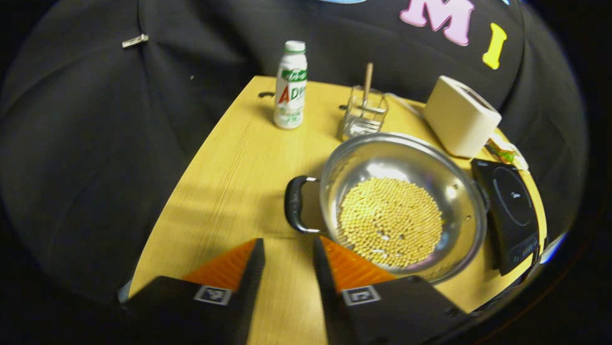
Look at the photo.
- Which side edge, left or right, would the steel pot at pixel column 454, row 183 leave the frame through if it took the shortest horizontal path out?
- Right.
- Which direction, left or right in the image, do you nudge the white toaster to move it nearer the white bottle at pixel column 290, row 85?
- Left.
- Asked which side of the white toaster the white bottle at pixel column 290, row 85 is on, which answer would be a lie, left or right?
- Right.
